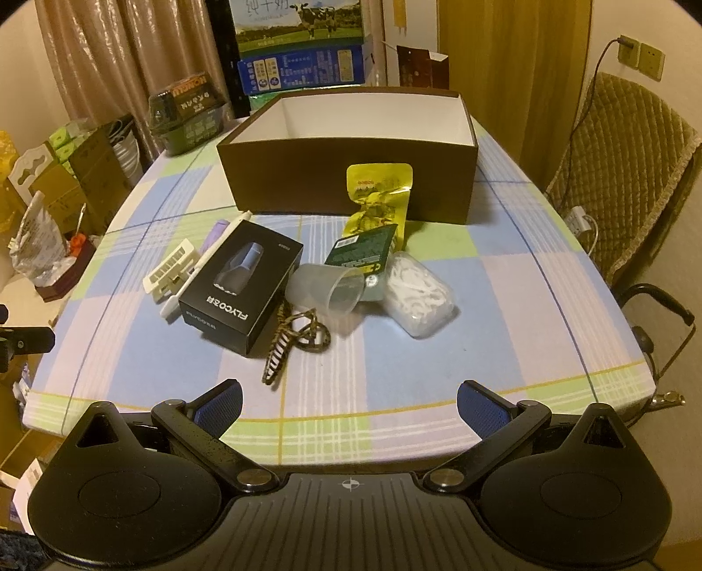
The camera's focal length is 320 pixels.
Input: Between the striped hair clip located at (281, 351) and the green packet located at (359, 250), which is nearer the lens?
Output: The striped hair clip
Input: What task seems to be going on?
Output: It looks like the small items on the table are about to be picked up, perhaps to go into the open box.
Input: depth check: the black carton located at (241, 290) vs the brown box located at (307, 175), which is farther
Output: The brown box
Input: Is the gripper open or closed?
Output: The gripper is open.
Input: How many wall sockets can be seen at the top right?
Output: Two wall sockets
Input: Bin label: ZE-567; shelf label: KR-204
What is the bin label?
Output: The bin label is ZE-567.
